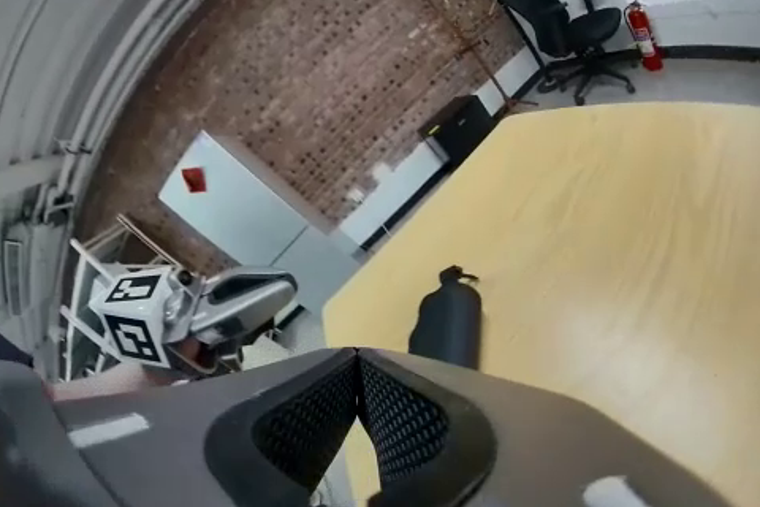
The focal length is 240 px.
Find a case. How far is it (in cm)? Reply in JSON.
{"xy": [445, 322], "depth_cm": 19.6}
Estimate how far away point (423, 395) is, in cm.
7.0
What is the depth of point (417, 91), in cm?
181.9
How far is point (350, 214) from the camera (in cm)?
209.0
